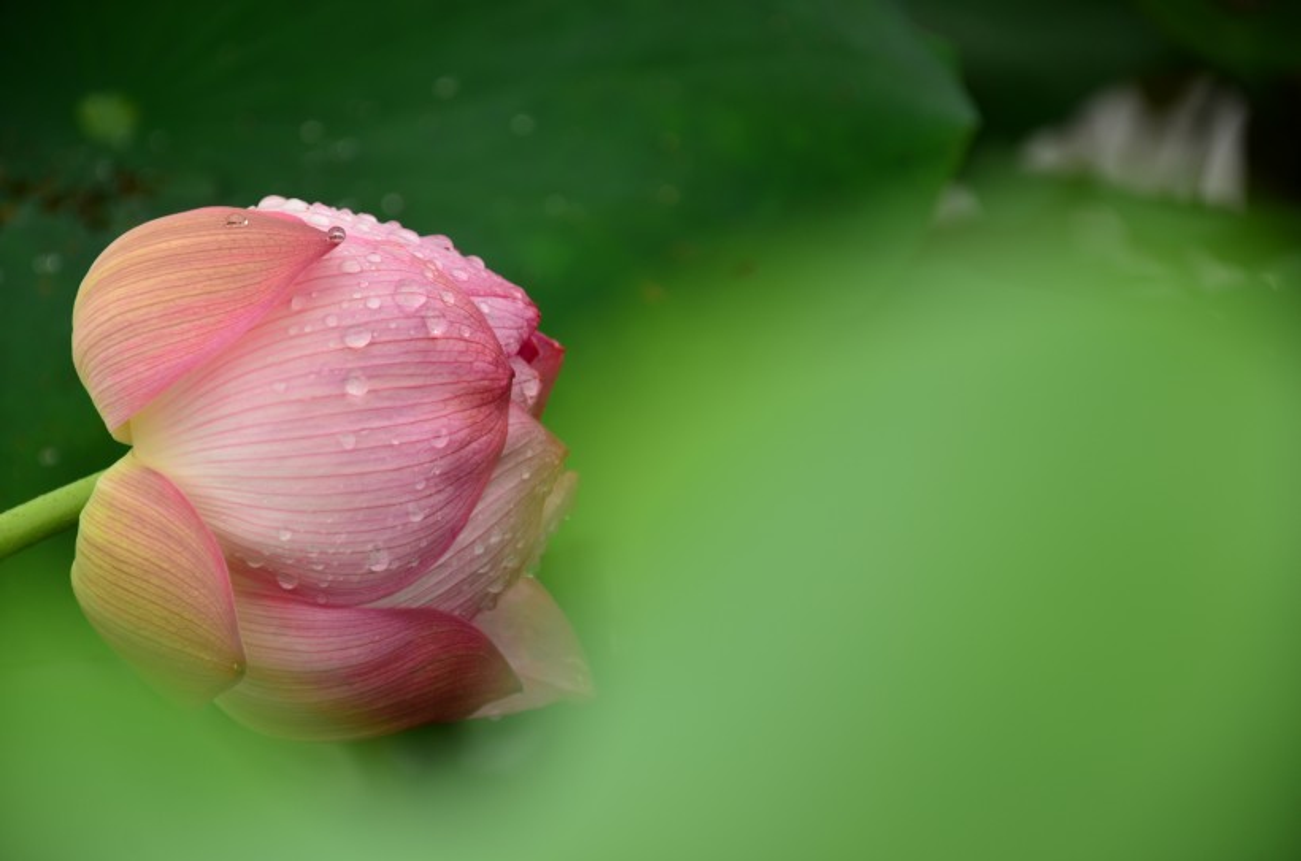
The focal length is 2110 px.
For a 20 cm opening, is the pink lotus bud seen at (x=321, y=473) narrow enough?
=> yes
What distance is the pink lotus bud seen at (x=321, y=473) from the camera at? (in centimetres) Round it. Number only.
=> 41
